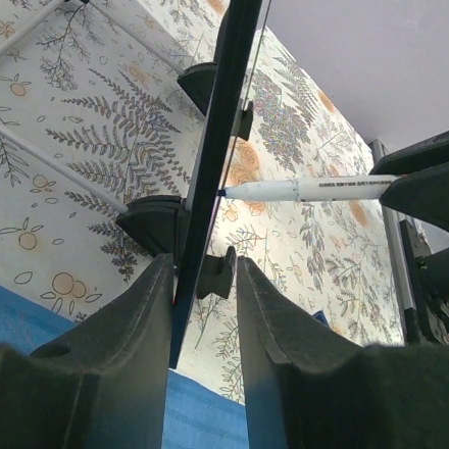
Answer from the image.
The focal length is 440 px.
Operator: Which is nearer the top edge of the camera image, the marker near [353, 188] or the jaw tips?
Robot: The marker near [353, 188].
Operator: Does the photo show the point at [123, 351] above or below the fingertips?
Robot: Below.
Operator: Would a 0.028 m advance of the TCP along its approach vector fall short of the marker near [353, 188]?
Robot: Yes.
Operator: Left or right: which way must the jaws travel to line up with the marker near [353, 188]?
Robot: right
